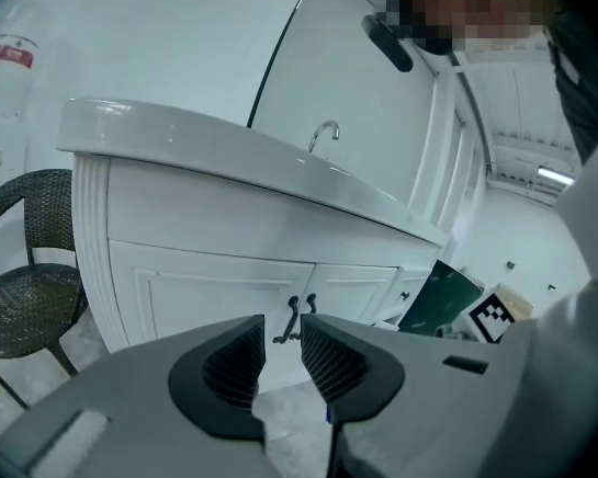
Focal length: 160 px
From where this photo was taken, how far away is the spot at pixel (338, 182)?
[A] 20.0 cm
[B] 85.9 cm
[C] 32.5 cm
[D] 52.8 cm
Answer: [A] 20.0 cm
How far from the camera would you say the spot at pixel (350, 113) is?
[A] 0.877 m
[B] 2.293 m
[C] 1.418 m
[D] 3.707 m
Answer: [A] 0.877 m
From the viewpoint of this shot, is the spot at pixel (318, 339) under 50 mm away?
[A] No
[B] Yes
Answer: [A] No
